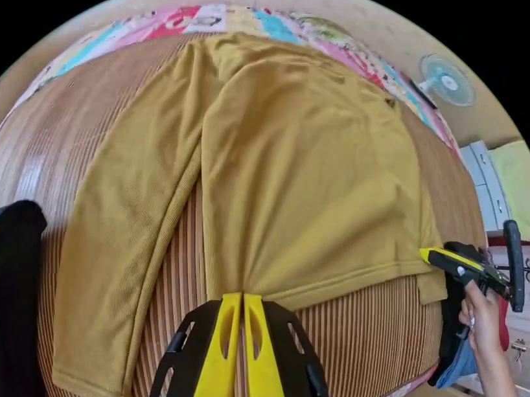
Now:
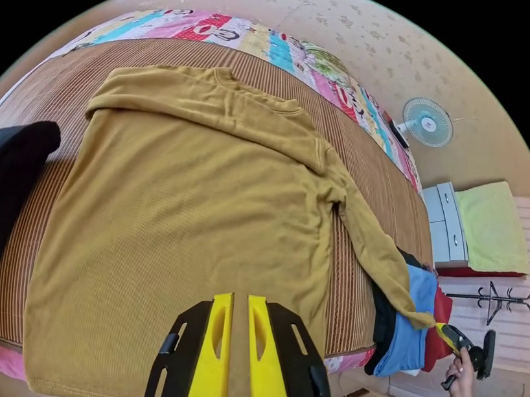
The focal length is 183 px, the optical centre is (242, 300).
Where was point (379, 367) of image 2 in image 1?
[442, 379]
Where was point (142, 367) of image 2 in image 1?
out of view
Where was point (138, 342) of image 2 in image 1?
out of view
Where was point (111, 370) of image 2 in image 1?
out of view
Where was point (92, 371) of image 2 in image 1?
out of view
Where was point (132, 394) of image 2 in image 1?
out of view
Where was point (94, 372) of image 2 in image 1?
out of view
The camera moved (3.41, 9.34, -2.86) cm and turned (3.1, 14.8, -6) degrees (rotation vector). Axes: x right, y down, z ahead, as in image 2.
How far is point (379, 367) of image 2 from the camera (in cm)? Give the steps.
Match in image 1: (442, 379)
Lens distortion: too large to triangulate
Depth ≈ 41.5 cm
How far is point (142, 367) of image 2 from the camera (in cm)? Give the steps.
Match in image 1: out of view, so can't triangulate
Depth ≈ 19.7 cm
